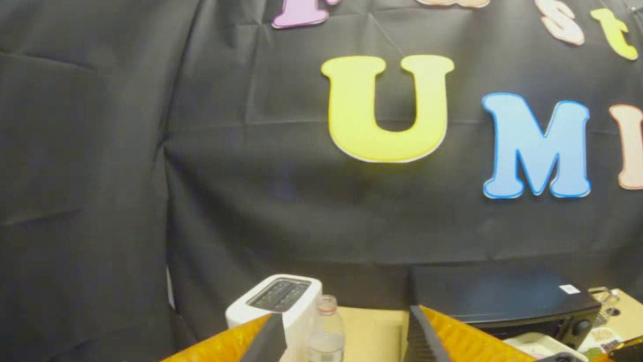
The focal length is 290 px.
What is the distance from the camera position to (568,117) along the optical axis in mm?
546

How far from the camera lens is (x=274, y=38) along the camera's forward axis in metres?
0.787

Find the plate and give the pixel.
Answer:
(540, 346)

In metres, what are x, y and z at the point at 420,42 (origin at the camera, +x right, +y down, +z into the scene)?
(0.273, -0.452, 0.679)

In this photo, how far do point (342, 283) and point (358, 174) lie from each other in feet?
1.154

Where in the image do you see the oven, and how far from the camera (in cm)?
(498, 296), 39.0 cm

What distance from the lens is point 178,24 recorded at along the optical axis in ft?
2.475

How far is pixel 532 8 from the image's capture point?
549 mm

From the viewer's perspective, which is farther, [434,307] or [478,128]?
[478,128]

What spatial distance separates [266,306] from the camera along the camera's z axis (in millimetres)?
481

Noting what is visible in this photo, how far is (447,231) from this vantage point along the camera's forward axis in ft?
2.208

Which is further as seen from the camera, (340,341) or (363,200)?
(363,200)

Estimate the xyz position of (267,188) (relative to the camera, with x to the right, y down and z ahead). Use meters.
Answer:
(-0.150, 0.022, 0.772)

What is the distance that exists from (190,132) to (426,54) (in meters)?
0.745

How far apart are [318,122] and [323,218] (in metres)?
0.290

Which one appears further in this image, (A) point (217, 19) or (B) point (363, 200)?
(A) point (217, 19)

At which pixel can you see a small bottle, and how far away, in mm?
[325, 347], 384 mm

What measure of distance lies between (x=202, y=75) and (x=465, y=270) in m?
0.984

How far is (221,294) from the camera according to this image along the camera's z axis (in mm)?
845

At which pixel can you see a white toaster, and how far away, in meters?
[275,307], 0.480 meters

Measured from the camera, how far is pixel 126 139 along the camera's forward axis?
64.3 centimetres
